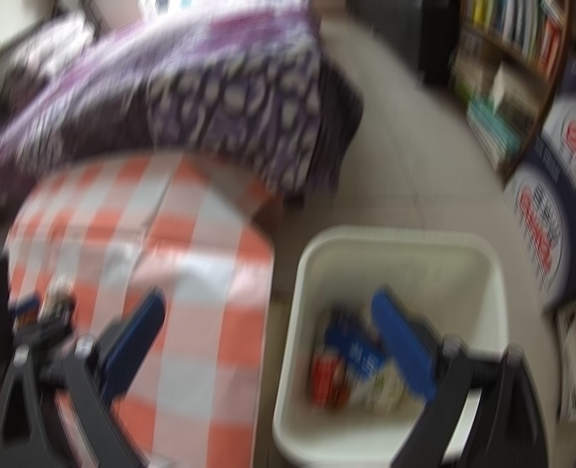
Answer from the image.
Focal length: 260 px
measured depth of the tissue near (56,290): 222 mm.
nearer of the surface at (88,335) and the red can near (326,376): The surface at (88,335).
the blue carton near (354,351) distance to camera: 348 mm.
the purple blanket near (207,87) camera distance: 330 mm.
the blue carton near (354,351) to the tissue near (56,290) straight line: 420 mm.
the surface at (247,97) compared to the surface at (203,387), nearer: The surface at (203,387).
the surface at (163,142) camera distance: 381 mm.
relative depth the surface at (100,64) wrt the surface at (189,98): 221 mm.
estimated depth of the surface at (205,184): 334 mm.
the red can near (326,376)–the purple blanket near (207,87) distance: 488 mm.
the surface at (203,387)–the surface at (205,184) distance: 252 mm.
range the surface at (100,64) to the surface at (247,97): 726 mm.
